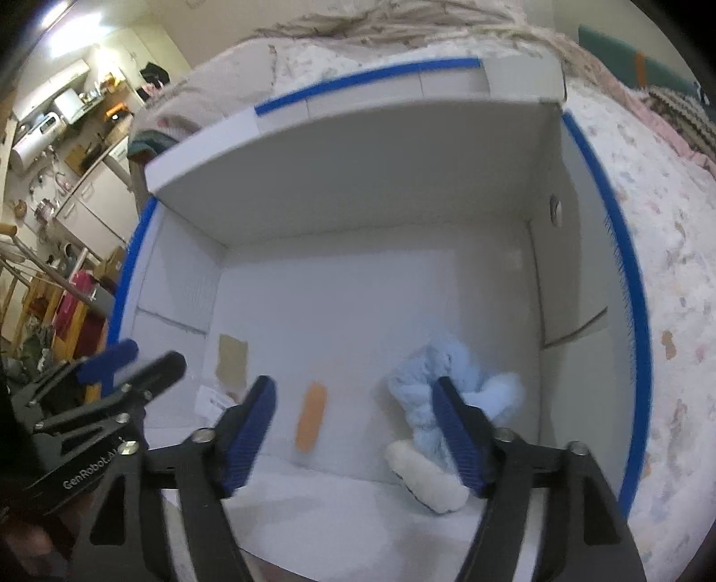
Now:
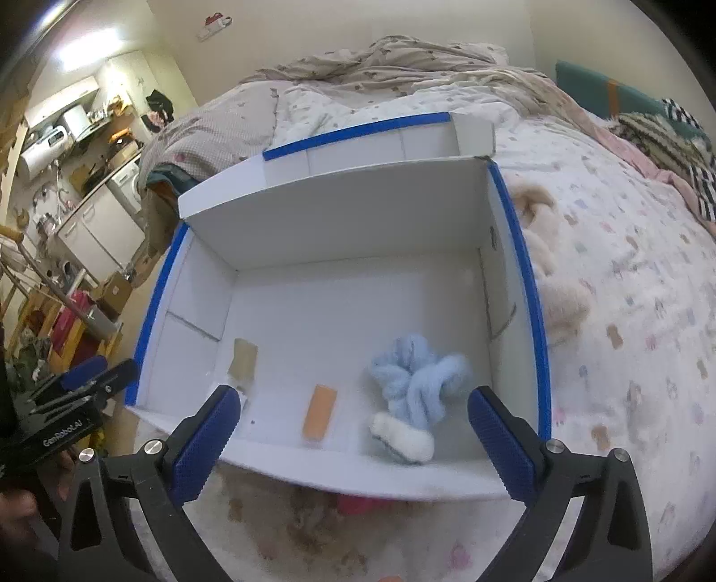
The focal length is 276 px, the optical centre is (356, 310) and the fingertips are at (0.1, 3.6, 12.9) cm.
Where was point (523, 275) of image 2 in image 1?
[625, 265]
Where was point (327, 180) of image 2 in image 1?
[332, 123]
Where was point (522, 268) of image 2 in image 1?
[623, 254]
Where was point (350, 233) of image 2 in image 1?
[360, 193]
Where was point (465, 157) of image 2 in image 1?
[525, 100]
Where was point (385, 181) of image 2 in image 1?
[411, 121]
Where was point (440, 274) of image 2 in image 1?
[479, 253]
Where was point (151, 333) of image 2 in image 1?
[119, 335]
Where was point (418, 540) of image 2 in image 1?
out of view
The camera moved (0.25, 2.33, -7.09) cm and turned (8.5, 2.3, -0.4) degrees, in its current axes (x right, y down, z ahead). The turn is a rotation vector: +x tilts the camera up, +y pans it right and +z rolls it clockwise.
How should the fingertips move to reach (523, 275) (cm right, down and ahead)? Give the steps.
Same point in image 1: (625, 265)
Lens distortion: too large to triangulate
Depth ~ 14.1 cm
Right of the camera ~ 9.9 cm
Down from the camera ~ -2.1 cm
Offset = (right, down, depth) - fingertips = (9.9, -2.1, 14.1) - (0.1, 3.6, 12.9) = (9.8, -5.7, 1.2) cm
Between the fingers? no
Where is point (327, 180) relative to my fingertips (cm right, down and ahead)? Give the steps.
Same point in image 1: (332, 123)
Lens distortion: too large to triangulate
Depth ~ 22.3 cm
Right of the camera ~ -2.5 cm
Down from the camera ~ -11.5 cm
Offset = (right, down, depth) - fingertips = (-2.5, -11.5, 22.3) - (0.1, 3.6, 12.9) = (-2.6, -15.1, 9.4) cm
Between the fingers? no
